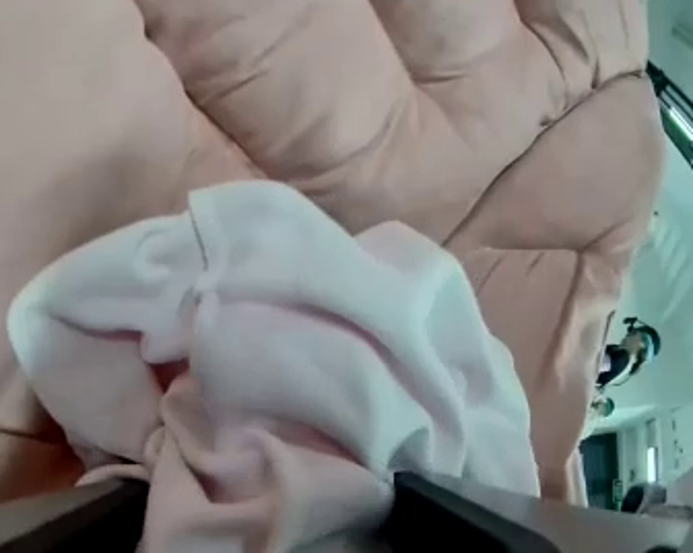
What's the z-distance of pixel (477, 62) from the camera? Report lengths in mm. 236 mm
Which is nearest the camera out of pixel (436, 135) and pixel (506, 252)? Pixel (436, 135)
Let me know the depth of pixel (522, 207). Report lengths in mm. 294 mm
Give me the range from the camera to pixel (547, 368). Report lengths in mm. 233 mm
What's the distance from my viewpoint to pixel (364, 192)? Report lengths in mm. 237 mm
